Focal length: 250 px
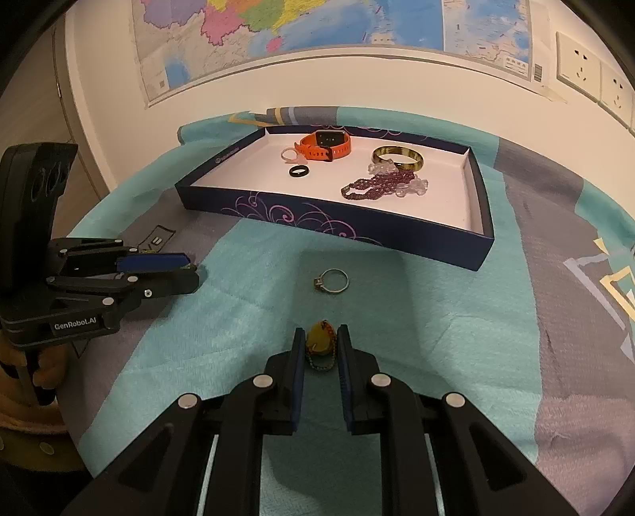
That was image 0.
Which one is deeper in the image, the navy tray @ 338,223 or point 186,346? The navy tray @ 338,223.
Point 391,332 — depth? 12.5 centimeters.
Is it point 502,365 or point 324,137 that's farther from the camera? Point 324,137.
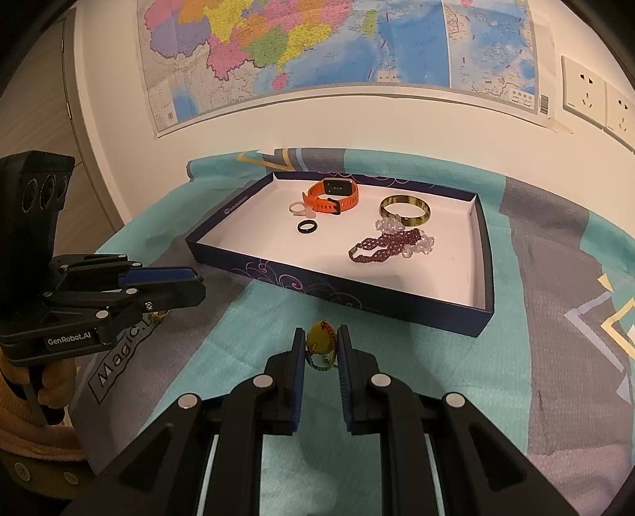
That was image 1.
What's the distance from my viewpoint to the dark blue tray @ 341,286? 17.5 centimeters.
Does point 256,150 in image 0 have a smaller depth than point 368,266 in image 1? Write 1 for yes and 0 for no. 0
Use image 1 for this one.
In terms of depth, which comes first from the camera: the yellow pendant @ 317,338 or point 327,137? The yellow pendant @ 317,338.
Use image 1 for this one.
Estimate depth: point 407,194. 29.2 centimeters.
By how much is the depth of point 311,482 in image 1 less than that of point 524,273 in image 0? 4.8 centimeters.
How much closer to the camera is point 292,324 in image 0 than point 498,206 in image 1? 14.5 centimeters.
